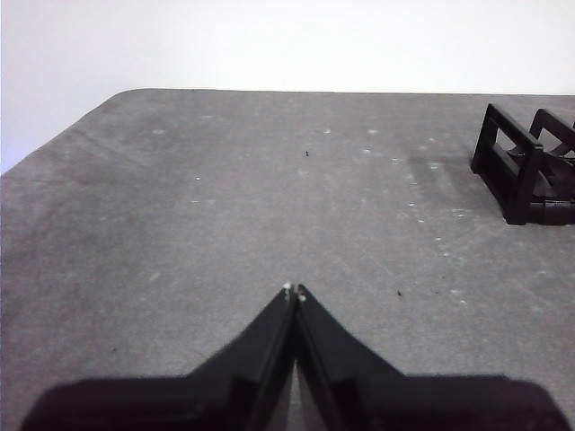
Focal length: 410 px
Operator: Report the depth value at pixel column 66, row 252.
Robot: It's 34.3 centimetres away.
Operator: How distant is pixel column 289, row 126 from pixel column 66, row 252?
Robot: approx 35.3 centimetres
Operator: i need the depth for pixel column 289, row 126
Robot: About 59.7 centimetres.
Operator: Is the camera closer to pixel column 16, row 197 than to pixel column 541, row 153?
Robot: no
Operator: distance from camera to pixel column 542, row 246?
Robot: The depth is 36.1 centimetres.
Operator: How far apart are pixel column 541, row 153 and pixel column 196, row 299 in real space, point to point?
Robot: Estimated: 31.6 centimetres.
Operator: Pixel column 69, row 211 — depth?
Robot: Its depth is about 39.5 centimetres.
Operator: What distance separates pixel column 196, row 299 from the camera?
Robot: I'd say 30.1 centimetres.
